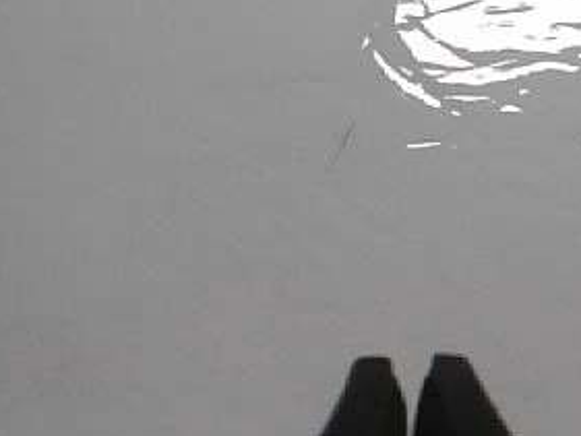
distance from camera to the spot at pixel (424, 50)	295mm
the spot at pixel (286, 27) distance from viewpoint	302mm
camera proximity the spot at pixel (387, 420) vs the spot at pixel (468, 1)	the spot at pixel (387, 420)
